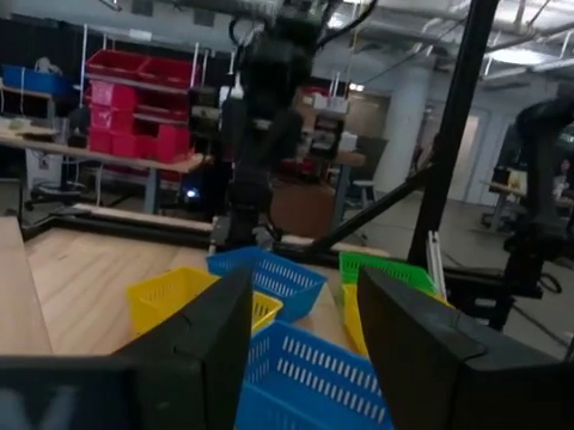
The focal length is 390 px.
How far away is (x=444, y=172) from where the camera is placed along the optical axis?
76.1 centimetres

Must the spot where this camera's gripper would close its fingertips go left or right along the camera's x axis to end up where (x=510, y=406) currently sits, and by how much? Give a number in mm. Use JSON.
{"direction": "right", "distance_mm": 22}

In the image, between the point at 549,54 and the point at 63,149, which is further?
the point at 549,54

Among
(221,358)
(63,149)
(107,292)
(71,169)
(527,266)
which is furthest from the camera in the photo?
(71,169)

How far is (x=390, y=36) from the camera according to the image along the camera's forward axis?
4.579 metres

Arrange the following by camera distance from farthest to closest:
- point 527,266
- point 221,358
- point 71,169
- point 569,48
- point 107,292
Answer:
point 569,48 → point 71,169 → point 527,266 → point 107,292 → point 221,358

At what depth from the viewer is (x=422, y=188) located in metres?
0.775

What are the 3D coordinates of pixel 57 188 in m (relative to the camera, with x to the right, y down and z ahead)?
(-2.271, -0.266, 3.758)

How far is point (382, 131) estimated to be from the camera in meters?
4.758

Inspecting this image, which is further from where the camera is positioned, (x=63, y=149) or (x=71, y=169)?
(x=71, y=169)

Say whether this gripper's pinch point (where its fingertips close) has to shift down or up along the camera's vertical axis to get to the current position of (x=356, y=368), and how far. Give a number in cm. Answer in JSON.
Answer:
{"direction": "down", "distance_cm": 12.9}

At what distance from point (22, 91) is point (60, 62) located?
60.3 centimetres

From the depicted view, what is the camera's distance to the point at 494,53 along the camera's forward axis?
444.4cm

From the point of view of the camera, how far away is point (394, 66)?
4705 millimetres

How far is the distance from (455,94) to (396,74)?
14.152ft

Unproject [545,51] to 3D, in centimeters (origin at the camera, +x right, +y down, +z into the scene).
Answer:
(287.6, -181.5, 436.9)

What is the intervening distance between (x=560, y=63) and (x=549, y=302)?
2691 mm

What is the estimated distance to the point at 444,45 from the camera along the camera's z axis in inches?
171.67

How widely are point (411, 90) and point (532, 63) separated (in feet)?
4.298

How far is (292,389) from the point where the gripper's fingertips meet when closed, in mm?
334

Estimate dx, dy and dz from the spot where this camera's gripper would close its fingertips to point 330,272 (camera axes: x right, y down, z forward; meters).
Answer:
(0.079, 0.095, 0.661)

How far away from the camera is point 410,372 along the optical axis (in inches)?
2.99

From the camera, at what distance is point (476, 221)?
5.004 m

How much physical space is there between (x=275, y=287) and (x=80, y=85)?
4.431m

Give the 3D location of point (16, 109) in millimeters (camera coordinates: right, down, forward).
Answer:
(-2814, -1099, 3919)

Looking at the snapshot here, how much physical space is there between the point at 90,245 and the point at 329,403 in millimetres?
508
